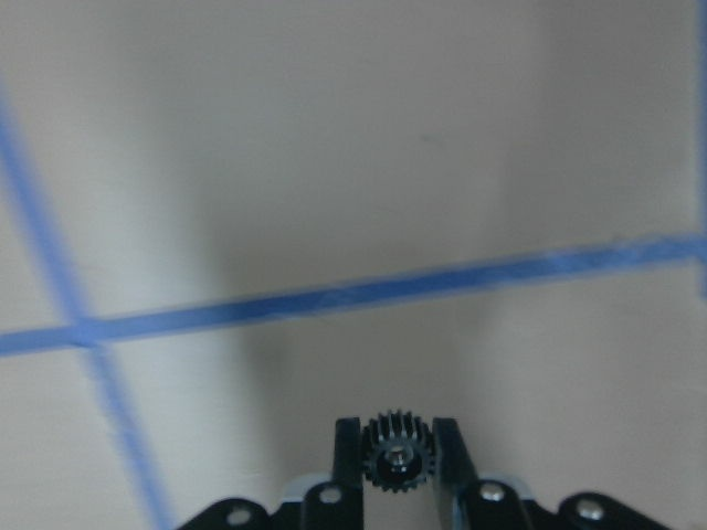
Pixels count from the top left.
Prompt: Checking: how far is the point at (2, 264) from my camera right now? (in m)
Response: About 0.22 m

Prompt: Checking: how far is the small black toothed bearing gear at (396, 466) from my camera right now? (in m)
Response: About 0.13 m

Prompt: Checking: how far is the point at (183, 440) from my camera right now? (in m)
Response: About 0.24 m

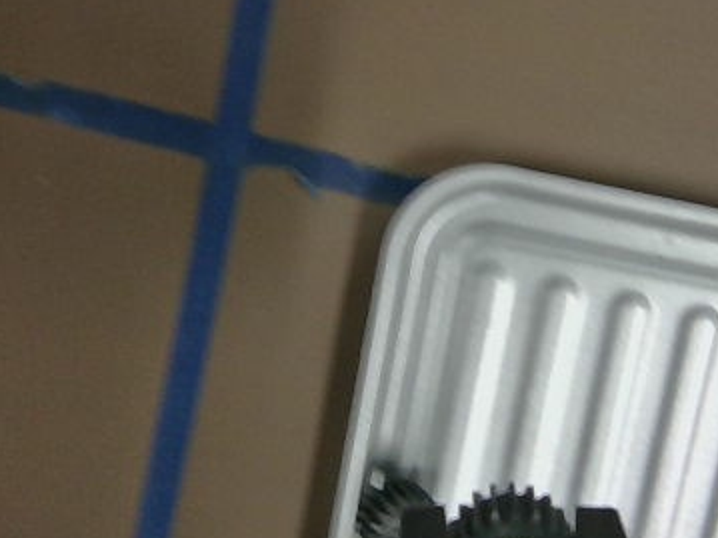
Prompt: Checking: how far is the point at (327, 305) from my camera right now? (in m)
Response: About 0.26 m

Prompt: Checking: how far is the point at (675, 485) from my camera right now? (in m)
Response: About 0.26 m

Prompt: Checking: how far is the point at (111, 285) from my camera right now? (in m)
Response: About 0.26 m

